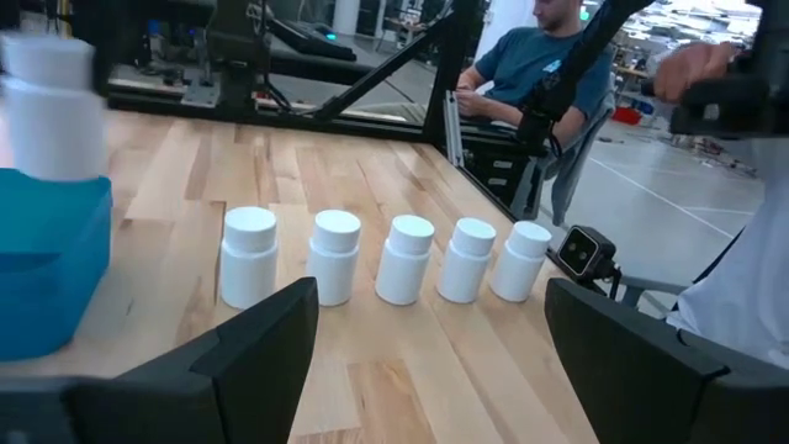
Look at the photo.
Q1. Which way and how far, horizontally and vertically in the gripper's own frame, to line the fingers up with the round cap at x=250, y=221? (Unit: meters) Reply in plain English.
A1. In the gripper frame, pointing the fingers straight at the round cap at x=250, y=221 calls for a shift of 0.115 m to the left and 0.038 m down.

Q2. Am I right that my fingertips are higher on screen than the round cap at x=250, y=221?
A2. No.

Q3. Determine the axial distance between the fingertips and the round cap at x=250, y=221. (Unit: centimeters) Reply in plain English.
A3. The fingertips would come level with the round cap at x=250, y=221 after a forward move of 17.0 cm.

